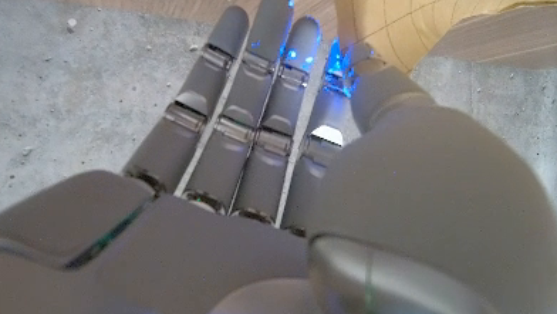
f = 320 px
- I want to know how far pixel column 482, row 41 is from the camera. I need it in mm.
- 345 millimetres
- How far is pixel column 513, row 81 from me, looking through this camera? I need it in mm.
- 495 millimetres
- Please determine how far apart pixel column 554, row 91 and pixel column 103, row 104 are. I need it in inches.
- 27.4 inches
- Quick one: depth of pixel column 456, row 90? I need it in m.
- 0.439 metres
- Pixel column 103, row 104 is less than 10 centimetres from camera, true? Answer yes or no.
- No
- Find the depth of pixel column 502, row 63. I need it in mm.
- 452 millimetres
